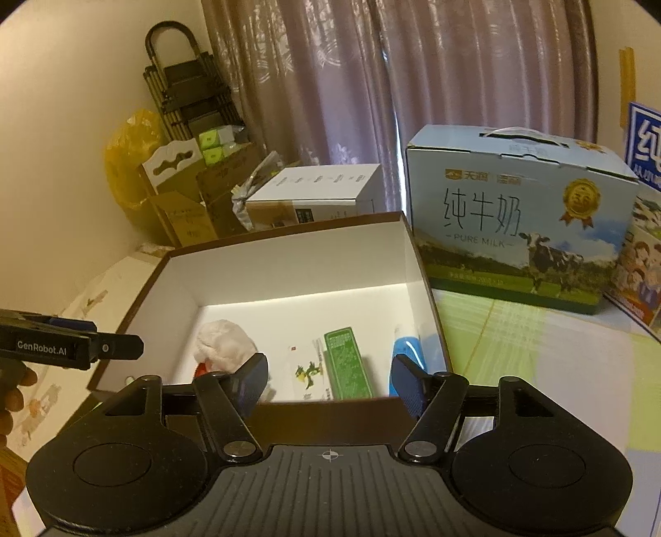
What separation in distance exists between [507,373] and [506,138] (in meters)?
0.270

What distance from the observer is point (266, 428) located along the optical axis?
0.224 metres

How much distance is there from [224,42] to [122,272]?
142.1 cm

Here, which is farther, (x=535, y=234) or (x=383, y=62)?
(x=383, y=62)

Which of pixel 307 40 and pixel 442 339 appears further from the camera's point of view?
pixel 307 40

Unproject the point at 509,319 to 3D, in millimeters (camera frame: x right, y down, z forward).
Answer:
(229, 43, 348)

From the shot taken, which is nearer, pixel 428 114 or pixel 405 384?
pixel 405 384

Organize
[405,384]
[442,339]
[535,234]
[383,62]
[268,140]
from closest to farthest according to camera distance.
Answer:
[405,384], [442,339], [535,234], [383,62], [268,140]

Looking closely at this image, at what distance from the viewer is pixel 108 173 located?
45.58 inches

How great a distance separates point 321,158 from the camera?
1532 mm

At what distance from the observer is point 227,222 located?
1127 mm

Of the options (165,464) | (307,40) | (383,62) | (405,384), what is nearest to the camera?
(165,464)

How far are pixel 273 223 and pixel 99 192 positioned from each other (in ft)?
4.467

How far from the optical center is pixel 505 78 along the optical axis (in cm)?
81.9

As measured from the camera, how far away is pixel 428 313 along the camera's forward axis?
0.876 feet

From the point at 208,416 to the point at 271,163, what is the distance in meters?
1.144

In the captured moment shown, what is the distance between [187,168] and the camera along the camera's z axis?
3.914 ft

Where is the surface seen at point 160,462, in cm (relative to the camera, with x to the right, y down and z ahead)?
(-3.4, 3.5, 4.8)

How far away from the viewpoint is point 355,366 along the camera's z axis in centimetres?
28.2

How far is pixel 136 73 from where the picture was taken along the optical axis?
1111mm

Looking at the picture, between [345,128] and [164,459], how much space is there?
5.034 feet

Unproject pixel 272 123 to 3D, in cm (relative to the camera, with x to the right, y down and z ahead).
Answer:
(-32.1, -89.7, 152.9)

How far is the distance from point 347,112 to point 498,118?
0.688m
